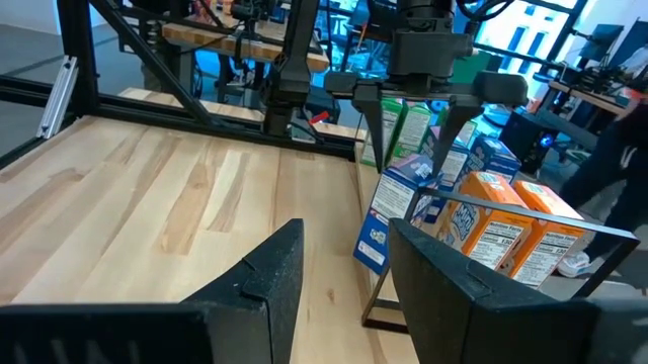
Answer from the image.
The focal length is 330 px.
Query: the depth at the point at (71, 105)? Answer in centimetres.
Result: Somewhere near 59.5 cm.
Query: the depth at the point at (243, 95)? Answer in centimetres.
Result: Somewhere near 271.2 cm.
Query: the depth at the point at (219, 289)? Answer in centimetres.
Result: Somewhere near 6.2 cm.
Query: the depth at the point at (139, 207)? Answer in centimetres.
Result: Somewhere near 44.1 cm.
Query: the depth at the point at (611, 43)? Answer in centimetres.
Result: Somewhere near 335.8 cm.
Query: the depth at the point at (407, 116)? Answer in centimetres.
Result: Somewhere near 54.9 cm.
